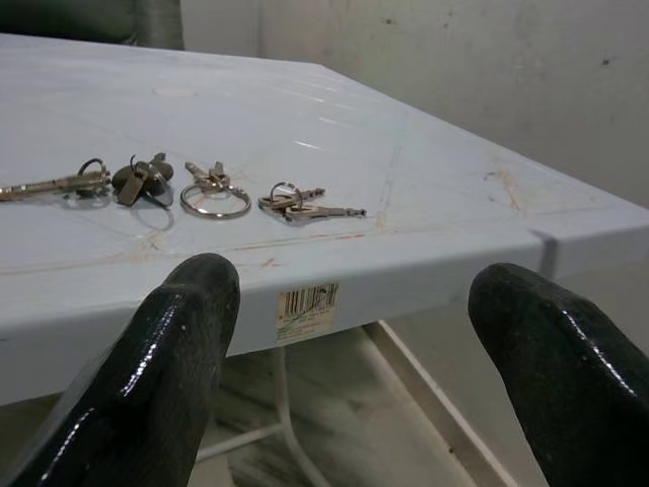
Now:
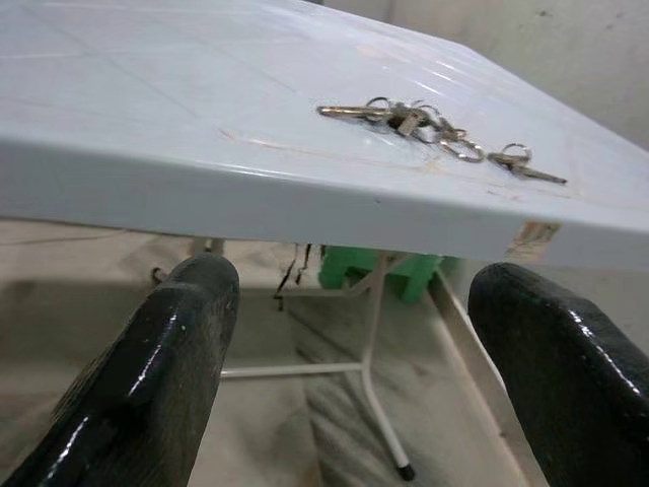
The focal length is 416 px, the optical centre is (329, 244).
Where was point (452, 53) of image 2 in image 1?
[294, 75]
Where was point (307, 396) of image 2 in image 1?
[233, 473]
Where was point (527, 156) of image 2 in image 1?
[320, 190]
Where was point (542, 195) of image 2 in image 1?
[319, 243]
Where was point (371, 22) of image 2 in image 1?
[204, 58]
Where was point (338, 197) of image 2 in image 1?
out of view
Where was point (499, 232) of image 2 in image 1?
[249, 316]
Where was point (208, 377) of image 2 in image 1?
on the gripper
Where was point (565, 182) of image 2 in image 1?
[364, 212]
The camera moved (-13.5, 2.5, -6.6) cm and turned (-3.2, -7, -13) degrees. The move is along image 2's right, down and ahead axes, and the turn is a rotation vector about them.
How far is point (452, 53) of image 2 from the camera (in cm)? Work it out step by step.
Same point in image 1: (294, 75)
Lens distortion: small
Corrected for the turn = (294, 75) rotated by (3.2, 7, 13) degrees = (387, 49)
Disparity in x = 387 − 452 = -65 px
Pixels from centre = 387 − 329 = 58 px
Depth = (focal length × move right − pixels from centre × move ahead) ÷ disparity = (416 × (-13.5) − 58 × (-6.6)) ÷ (-65) = (-5616 − (-382.8)) ÷ (-65) = -5233.2 ÷ (-65) = 80.5 cm
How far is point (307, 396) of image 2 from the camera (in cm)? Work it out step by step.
Same point in image 1: (233, 473)
Lens distortion: small
Corrected for the turn = (233, 473) rotated by (3.2, 7, 13) degrees = (243, 418)
Disparity in x = 243 − 307 = -64 px
Pixels from centre = 243 − 329 = -86 px
Depth = (focal length × move right − pixels from centre × move ahead) ÷ disparity = (416 × (-13.5) − (-86) × (-6.6)) ÷ (-64) = (-5616 − 567.6) ÷ (-64) = -6183.6 ÷ (-64) = 96.6 cm
